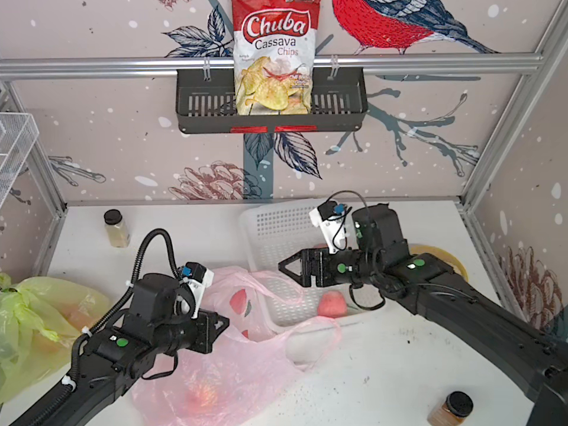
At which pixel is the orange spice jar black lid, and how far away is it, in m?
(460, 404), 0.757 m
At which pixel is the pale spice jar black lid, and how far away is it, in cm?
(113, 217), 106.8 cm
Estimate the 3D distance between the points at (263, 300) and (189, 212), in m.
0.452
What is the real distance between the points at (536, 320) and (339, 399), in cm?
52.8
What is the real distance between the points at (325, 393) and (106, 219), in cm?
65.2
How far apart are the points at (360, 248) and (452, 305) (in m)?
0.172
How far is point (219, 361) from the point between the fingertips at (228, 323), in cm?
8.1
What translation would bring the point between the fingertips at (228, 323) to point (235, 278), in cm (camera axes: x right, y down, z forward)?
1.1, -7.8, 6.5
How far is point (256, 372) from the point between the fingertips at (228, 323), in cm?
11.2
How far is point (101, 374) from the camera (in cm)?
53.9
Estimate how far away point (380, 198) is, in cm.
125.2
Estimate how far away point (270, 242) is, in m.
1.119
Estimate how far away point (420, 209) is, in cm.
121.9
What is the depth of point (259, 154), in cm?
118.4
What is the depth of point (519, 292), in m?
1.067
